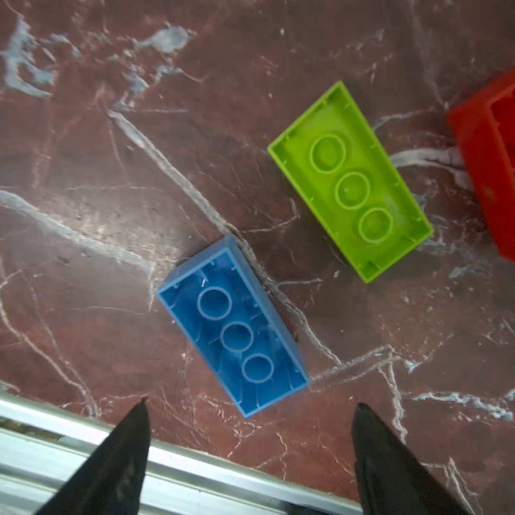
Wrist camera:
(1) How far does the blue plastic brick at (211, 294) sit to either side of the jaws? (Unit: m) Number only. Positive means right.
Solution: -0.016
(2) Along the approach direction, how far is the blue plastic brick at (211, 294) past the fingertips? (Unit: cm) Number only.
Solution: 3.2
